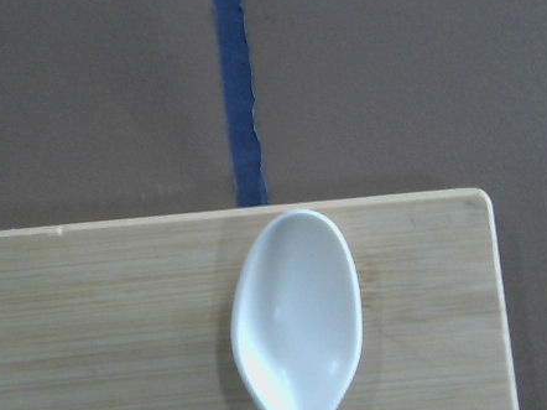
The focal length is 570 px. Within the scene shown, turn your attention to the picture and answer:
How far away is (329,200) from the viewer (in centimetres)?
17.7

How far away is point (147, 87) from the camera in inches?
6.83

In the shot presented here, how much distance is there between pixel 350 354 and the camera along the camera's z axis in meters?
0.151

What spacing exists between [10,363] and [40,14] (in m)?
0.104

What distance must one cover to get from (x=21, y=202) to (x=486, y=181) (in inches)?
5.58

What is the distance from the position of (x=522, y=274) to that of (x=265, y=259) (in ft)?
0.271

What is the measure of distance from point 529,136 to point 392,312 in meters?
0.072

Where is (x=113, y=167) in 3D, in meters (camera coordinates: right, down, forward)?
(-0.049, -0.011, 0.171)

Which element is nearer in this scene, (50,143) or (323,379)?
(323,379)

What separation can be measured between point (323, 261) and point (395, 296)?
2.3cm

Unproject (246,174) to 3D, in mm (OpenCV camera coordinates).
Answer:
(-8, -9, 175)

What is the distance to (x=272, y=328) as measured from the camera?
15.0 cm

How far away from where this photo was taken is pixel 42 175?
0.169 metres

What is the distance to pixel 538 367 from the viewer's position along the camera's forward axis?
0.180 metres

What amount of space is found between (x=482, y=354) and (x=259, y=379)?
0.203ft

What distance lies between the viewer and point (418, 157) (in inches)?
7.09

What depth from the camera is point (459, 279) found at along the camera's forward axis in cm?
16.3

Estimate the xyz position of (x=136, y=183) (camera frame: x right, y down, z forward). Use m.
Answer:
(-0.041, -0.006, 0.172)

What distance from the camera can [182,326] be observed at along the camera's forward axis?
0.155 m
